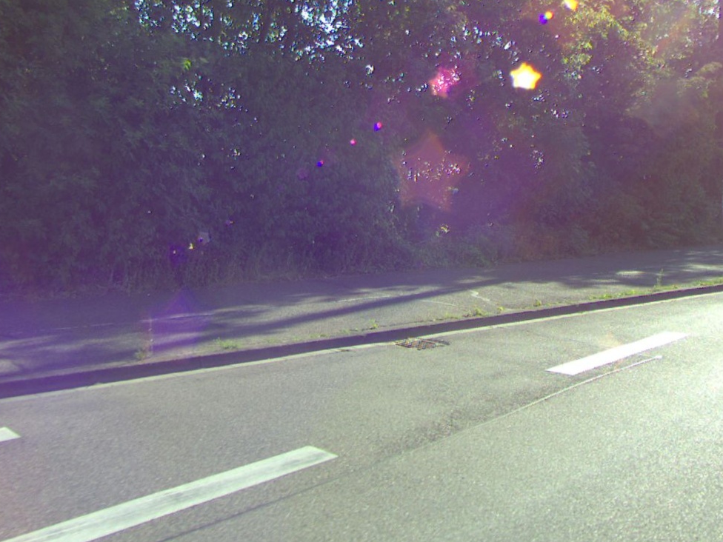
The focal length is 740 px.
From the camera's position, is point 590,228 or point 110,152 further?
point 590,228

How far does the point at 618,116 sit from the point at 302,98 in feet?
42.3

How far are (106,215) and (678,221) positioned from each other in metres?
17.0

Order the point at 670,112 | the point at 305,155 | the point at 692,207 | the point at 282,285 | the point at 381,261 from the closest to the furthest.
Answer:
the point at 282,285
the point at 305,155
the point at 381,261
the point at 670,112
the point at 692,207

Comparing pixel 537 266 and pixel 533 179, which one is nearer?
pixel 537 266

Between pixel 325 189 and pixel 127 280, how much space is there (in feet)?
12.8

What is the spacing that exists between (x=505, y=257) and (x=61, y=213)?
32.0 ft

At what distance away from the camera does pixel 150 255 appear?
34.5ft

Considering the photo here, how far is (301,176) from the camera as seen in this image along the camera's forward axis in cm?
1297

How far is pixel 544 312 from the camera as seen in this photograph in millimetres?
10076

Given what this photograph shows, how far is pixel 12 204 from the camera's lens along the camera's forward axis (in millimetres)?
8827

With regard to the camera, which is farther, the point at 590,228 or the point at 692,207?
the point at 692,207

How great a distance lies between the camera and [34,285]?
9209mm

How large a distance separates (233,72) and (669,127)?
1408cm

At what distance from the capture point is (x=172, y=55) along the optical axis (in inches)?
389

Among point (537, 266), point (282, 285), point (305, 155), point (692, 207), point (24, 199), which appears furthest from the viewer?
point (692, 207)

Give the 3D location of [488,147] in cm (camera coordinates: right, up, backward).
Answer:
(299, 286, -1808)

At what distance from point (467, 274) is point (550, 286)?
4.86ft

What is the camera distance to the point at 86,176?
28.9 feet

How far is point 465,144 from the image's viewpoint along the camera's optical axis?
20.2 metres

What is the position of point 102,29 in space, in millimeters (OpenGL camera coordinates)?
(-3584, 3214, -9588)

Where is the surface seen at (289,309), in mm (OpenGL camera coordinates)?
(-866, -445, -8779)

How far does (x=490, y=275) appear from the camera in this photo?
12888mm
